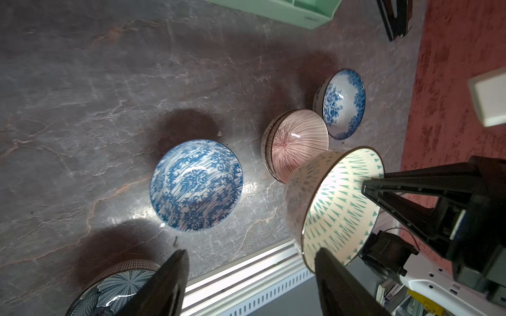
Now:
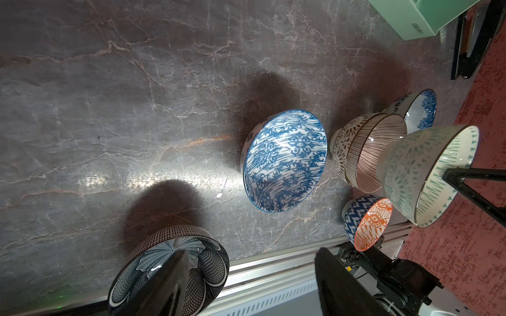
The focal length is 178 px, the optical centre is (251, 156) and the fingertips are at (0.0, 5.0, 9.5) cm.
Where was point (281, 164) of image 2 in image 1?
[213, 182]
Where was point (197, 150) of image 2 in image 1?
[126, 195]
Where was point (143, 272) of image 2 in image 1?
[106, 307]
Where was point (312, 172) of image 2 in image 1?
[236, 183]
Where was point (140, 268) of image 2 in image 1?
[102, 305]
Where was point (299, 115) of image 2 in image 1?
[198, 143]
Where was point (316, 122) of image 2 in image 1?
[214, 143]
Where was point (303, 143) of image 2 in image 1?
[223, 160]
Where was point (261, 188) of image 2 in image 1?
[194, 210]
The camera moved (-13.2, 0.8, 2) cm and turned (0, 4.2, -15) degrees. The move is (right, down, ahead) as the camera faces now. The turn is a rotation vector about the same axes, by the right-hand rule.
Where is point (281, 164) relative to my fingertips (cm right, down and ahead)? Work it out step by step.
Same point in image 1: (213, 182)
Lens distortion: small
Corrected for the turn = (213, 182) rotated by (0, -4.2, 15) degrees = (194, 170)
Disparity in x = 194 - 281 = -87 px
Pixels from centre = 194 - 251 = -57 px
Depth = (focal length · move right - pixels from centre · move ahead) / disparity = (178 · (-13.2) - (-57) · 2) / (-87) = (-2349.6 - (-114)) / (-87) = -2235.6 / (-87) = 25.7 cm
Right of the camera ≈ 4.4 cm
Down from the camera ≈ 1.0 cm
From the fingertips = (right, down, depth) - fingertips = (4.4, 1.0, 25.7) - (0.0, 5.0, 9.5) = (4.4, -4.0, 16.2) cm
Is that point where the fingertips would close? no
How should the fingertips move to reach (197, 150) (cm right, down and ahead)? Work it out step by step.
Same point in image 1: (126, 195)
Lens distortion: small
Corrected for the turn = (126, 195) rotated by (0, -4.2, 15) degrees = (99, 160)
Disparity in x = 99 - 197 = -98 px
Pixels from centre = 99 - 251 = -152 px
Depth = (focal length · move right - pixels from centre · move ahead) / disparity = (178 · (-13.2) - (-152) · 2) / (-98) = (-2349.6 - (-304)) / (-98) = -2045.6 / (-98) = 20.9 cm
Right of the camera = (x - centre x) · depth / focal length = (197 - 251) · 20.9 / 178 = -6.3 cm
Down from the camera = (y - centre y) · depth / focal length = (150 - 156) · 20.9 / 178 = -0.7 cm
From the fingertips = (right, down, depth) - fingertips = (-6.3, -0.7, 20.9) - (0.0, 5.0, 9.5) = (-6.3, -5.7, 11.4) cm
Is that point where the fingertips would close? no
